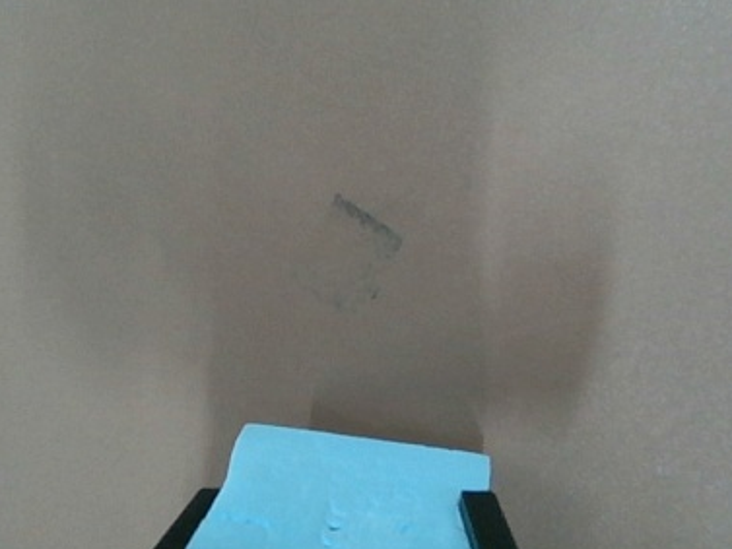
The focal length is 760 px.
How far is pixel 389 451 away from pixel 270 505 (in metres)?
0.036

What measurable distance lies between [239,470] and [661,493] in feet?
0.330

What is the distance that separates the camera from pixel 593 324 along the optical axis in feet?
0.583

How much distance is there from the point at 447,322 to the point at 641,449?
5.6 cm

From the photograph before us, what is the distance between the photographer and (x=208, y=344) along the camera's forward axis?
0.195 meters

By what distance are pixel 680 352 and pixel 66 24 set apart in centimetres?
17.2

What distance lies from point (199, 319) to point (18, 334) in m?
0.052

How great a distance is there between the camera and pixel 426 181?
0.181 m

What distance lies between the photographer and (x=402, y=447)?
17.7 cm

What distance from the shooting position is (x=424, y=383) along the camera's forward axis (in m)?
0.186

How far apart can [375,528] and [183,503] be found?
0.077 m

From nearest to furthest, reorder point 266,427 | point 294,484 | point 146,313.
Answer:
point 294,484 → point 266,427 → point 146,313

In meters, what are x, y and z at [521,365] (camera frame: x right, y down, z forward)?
(0.038, 0.022, 0.182)

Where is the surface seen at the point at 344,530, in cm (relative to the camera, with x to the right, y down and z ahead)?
(-0.4, 4.9, 14.3)

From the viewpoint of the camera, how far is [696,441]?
17.6 centimetres

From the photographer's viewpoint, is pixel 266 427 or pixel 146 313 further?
pixel 146 313

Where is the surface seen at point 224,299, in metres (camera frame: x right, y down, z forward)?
(-0.036, 0.006, 0.193)

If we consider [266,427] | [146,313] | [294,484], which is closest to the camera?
[294,484]

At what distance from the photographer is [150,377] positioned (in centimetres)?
19.9

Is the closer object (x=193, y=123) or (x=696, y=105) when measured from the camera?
(x=696, y=105)

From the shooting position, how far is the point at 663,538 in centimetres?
18.0

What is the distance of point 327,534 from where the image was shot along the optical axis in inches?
5.54
